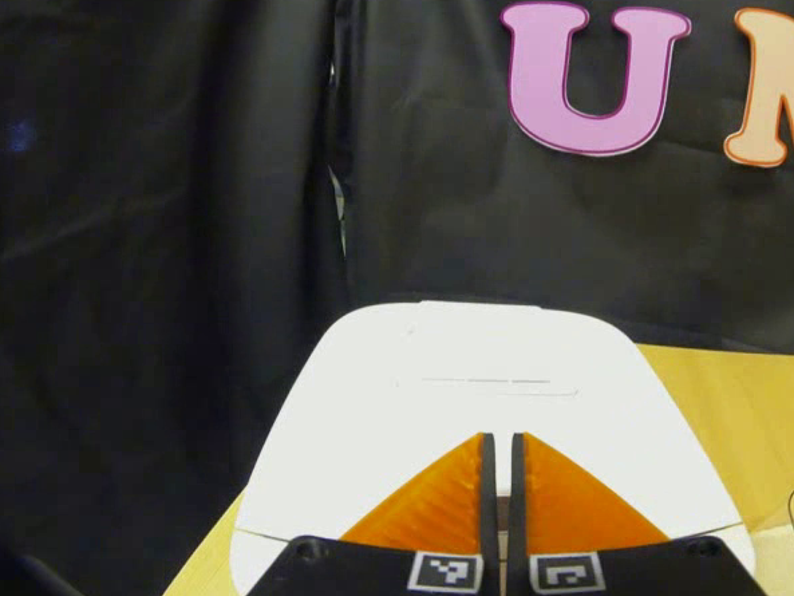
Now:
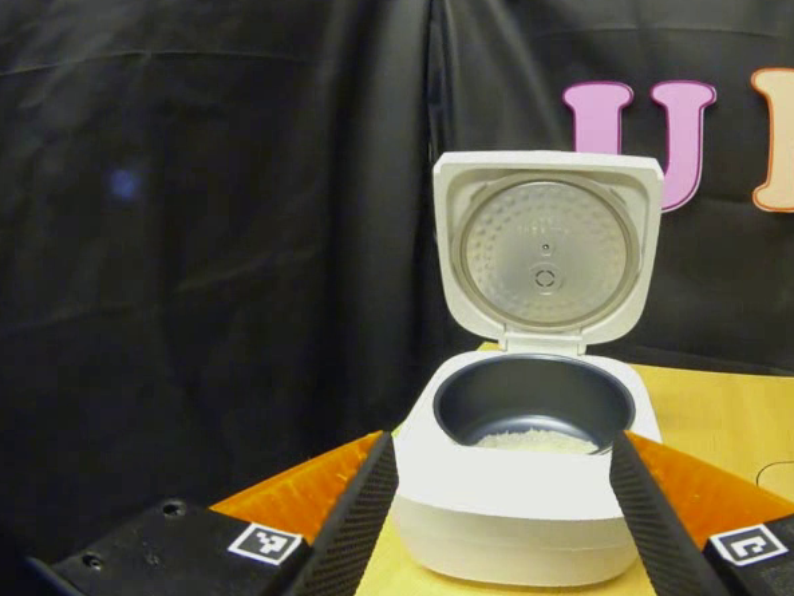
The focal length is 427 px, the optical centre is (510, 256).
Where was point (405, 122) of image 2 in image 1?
[304, 37]
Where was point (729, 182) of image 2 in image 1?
[694, 127]
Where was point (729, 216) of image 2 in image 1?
[690, 165]
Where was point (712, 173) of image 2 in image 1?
[677, 114]
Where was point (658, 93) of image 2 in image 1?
[620, 18]
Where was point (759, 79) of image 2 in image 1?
[744, 18]
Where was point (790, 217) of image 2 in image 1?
[761, 173]
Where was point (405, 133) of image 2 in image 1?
[302, 49]
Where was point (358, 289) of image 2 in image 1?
[233, 247]
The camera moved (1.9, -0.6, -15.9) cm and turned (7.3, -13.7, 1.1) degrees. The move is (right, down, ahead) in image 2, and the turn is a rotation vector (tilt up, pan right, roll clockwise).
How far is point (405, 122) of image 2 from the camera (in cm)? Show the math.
Same point in image 1: (304, 37)
Lens distortion: too large to triangulate
Estimated depth ~ 79.4 cm
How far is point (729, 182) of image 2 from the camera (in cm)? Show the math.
Same point in image 1: (694, 127)
Lens distortion: too large to triangulate
Estimated depth ~ 67.9 cm
